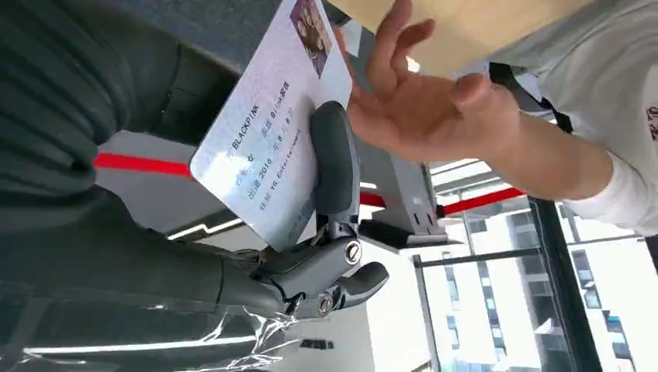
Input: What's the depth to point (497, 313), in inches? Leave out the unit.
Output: 135
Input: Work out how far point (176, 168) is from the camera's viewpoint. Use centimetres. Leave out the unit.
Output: 82
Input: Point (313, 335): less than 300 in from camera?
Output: yes
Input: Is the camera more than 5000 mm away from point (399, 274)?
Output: no
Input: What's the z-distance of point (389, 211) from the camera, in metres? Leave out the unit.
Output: 1.29
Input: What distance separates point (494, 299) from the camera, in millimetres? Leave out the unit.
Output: 3447
